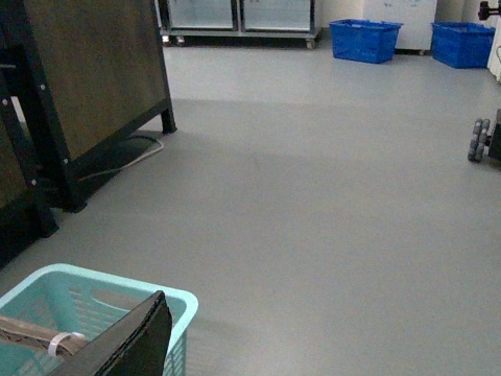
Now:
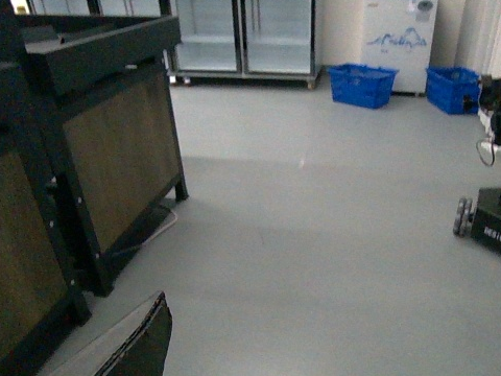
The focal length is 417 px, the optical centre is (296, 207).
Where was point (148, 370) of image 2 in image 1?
on the gripper
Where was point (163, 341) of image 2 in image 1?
on the gripper
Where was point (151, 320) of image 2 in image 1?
on the gripper
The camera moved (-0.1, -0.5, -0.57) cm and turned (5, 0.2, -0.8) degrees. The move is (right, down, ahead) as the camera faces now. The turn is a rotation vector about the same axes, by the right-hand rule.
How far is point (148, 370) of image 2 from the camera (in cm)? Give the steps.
Same point in image 1: it moves with the camera, so can't triangulate
Depth ≈ 8.8 cm
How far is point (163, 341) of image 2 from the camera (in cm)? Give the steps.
Same point in image 1: it moves with the camera, so can't triangulate
Depth ≈ 9.5 cm
